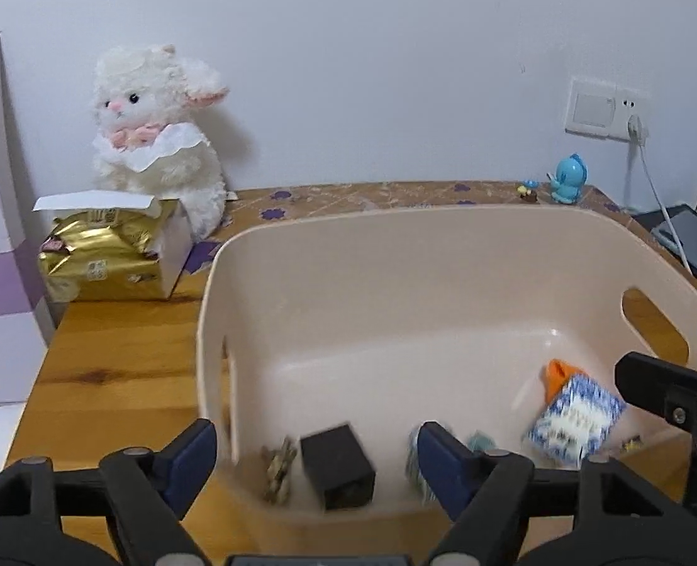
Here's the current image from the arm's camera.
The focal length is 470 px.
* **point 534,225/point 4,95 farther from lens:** point 4,95
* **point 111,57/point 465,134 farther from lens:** point 465,134
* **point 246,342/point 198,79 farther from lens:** point 198,79
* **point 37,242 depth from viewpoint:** 21.8 in
